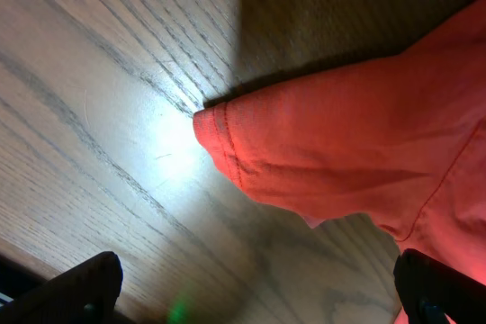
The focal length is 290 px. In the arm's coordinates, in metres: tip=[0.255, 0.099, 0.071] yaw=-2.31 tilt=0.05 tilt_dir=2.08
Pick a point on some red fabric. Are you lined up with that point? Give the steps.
Red fabric: at (399, 138)
Where the gripper would land: (259, 152)
Offset right in the image ≈ 0.076 m
Offset up in the image ≈ 0.011 m
Image right, in the arm's axes = (cos(yaw), sin(yaw)) = (cos(-2.31), sin(-2.31)) = (-0.674, -0.739)
Image up, in the arm's axes = (-sin(yaw), cos(yaw)) = (0.739, -0.674)
Move = offset right × image right + offset up × image up = 0.076 × (-0.674, -0.739) + 0.011 × (0.739, -0.674) = (-0.043, -0.064) m
New position = tip + move = (0.255, 0.099) + (-0.043, -0.064) = (0.212, 0.035) m
Length of the move = √((-0.043)² + (-0.064)²) = 0.077 m
Lined up (within 0.02 m)? 0.077 ≥ 0.02, so no
